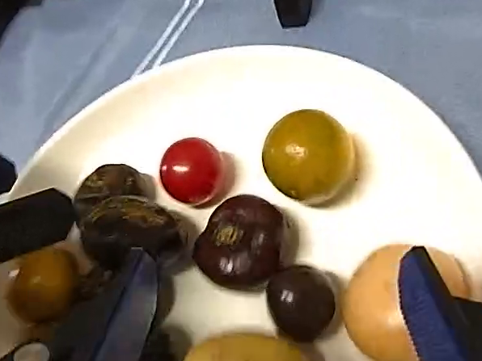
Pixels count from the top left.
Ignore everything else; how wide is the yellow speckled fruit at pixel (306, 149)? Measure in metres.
The yellow speckled fruit at pixel (306, 149) has a width of 0.039 metres.
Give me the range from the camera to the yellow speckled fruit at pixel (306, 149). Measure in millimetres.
From the viewpoint of this photo, the yellow speckled fruit at pixel (306, 149) is 197 millimetres away.
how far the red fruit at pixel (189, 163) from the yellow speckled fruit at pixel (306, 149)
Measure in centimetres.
From the red fruit at pixel (189, 163) to the yellow speckled fruit at pixel (306, 149) it is 6.0 centimetres.
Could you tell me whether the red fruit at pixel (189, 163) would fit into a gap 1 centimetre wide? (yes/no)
No.
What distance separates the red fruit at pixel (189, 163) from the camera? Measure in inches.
Looking through the camera, the red fruit at pixel (189, 163) is about 8.8 inches away.
